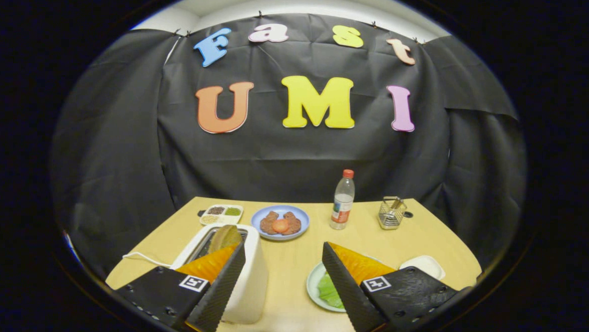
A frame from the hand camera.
**Question:** Estimate the real-world distance between the divided tray at (221, 215) and the pale wooden table at (295, 272).
**Answer:** 14.1 inches

**Question:** Checking: how far is the divided tray at (221, 215) from my camera right now?
**Answer:** 20.6 inches

**Question:** How far is the pale wooden table at (295, 272) from me, looking through this camera?
**Answer:** 12.0 inches

**Question:** Find the distance between the bottle at (342, 201) and the camera.
**Answer:** 18.3 inches

